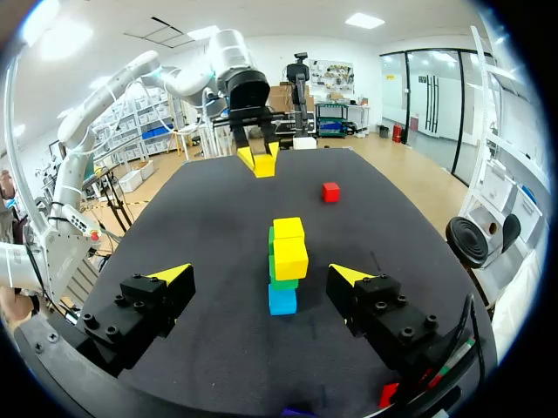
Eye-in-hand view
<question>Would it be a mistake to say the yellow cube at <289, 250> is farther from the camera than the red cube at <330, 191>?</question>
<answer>Yes</answer>
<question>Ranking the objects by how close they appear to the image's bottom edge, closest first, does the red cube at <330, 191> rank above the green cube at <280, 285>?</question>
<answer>No</answer>
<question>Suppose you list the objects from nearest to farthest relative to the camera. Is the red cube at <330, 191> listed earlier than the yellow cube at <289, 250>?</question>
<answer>No</answer>
